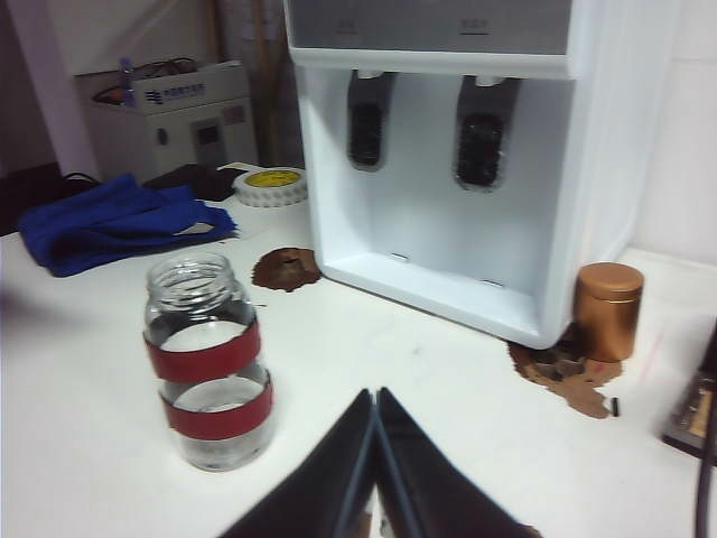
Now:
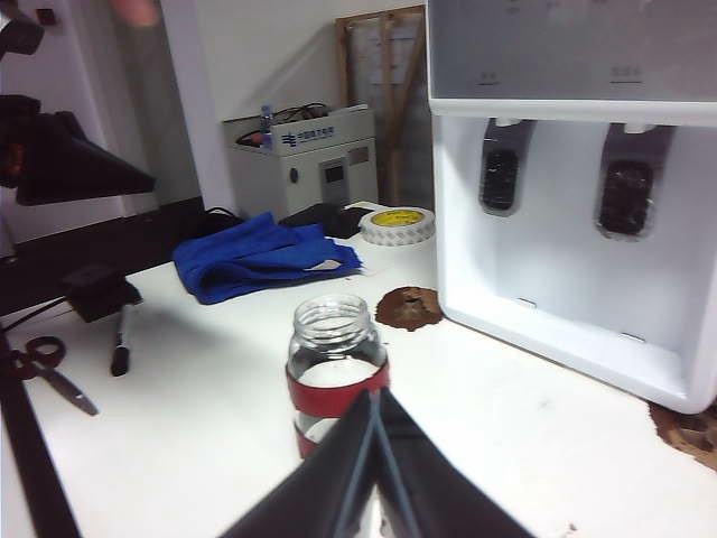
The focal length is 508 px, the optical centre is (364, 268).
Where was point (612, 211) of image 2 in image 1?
[468, 163]
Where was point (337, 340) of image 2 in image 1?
[198, 300]
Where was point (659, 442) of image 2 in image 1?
[517, 377]
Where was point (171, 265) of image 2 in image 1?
[18, 235]
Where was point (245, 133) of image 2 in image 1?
[103, 90]
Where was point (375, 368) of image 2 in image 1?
[242, 327]
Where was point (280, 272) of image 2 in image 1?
[145, 239]
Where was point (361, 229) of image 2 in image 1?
[235, 190]
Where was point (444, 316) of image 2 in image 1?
[321, 275]
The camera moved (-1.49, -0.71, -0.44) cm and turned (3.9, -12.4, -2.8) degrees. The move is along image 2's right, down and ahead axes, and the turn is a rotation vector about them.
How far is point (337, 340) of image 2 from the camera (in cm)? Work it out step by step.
Match in image 1: (198, 300)
Lens distortion: small
Corrected for the turn = (198, 300) rotated by (-3.9, 12.4, 2.8) degrees = (311, 328)
Shift in x = 311 - 337 = -26 px
Pixels from centre = 311 - 364 = -53 px
Depth = (focal length * move right - pixels from centre * move ahead) / shift = (508 * (-1.49) - (-53) * (-0.44)) / (-26) = (-756.92 - 23.32) / (-26) = -780.24 / (-26) = 30.0 cm
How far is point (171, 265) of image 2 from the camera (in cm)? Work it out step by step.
Match in image 1: (18, 235)
Lens distortion: small
Corrected for the turn = (18, 235) rotated by (-3.9, 12.4, 2.8) degrees = (162, 259)
Shift in x = 162 - 171 = -9 px, too small to triangulate
Estimated depth ~ 77.0 cm
